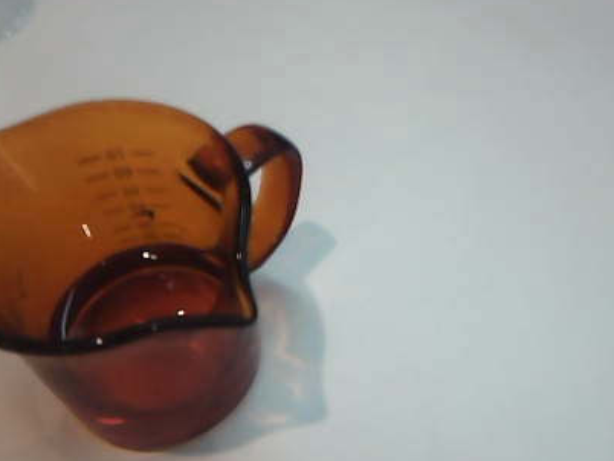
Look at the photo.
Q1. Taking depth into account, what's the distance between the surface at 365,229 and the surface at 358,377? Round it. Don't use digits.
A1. five centimetres

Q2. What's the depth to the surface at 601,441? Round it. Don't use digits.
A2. sixteen centimetres

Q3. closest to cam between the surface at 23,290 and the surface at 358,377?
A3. the surface at 23,290

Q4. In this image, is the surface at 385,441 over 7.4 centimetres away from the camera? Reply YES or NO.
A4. YES

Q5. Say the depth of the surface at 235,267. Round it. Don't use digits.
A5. twelve centimetres

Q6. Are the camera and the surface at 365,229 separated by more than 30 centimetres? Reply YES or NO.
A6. NO

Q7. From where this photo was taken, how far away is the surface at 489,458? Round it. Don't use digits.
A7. sixteen centimetres

